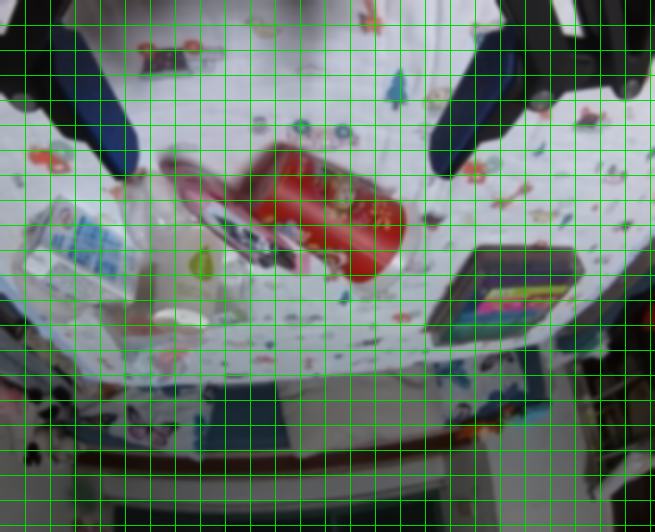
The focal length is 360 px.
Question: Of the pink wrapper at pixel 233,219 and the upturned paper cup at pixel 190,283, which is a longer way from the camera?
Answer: the upturned paper cup

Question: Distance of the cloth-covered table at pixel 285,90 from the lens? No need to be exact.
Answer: 225 millimeters

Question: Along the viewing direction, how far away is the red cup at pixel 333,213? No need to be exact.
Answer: 247 millimeters

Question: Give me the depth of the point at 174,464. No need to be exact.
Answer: 1395 millimeters

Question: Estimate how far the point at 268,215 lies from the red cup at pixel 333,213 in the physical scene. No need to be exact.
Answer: 44 millimeters

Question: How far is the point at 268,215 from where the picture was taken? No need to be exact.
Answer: 246 millimeters

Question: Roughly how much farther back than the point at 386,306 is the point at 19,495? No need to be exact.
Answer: 342 millimeters

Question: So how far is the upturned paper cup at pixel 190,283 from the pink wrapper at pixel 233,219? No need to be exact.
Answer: 83 millimeters

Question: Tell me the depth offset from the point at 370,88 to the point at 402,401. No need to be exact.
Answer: 994 millimeters

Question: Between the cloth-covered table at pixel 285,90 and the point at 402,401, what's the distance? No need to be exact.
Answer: 1208 millimeters

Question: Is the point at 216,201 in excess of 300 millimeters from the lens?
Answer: no

